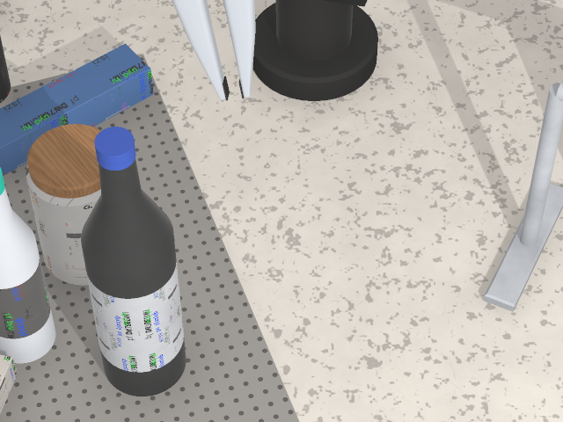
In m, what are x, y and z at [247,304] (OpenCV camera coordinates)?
(-0.032, 0.089, 1.378)

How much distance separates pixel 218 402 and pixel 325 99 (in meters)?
0.387

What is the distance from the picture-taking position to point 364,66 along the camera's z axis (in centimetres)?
153.9

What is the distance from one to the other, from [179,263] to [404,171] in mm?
253

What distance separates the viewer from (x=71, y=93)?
4.918 feet

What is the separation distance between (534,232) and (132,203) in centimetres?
43.7

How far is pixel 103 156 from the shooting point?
43.28 inches

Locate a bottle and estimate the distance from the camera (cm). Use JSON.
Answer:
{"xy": [132, 275], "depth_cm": 117.5}

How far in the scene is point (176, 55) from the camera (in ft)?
5.229

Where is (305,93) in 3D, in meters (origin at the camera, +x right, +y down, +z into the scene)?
(0.025, -0.124, 1.536)

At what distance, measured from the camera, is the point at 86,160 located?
130.3cm

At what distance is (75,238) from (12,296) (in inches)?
3.83

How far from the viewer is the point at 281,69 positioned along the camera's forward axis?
1.531 meters

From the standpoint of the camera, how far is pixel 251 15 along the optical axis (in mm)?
1083

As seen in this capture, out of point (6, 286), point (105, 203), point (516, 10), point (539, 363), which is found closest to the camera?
point (105, 203)

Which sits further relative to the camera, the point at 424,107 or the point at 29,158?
the point at 424,107

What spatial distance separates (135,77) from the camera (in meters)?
1.516

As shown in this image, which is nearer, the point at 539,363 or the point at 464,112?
the point at 539,363
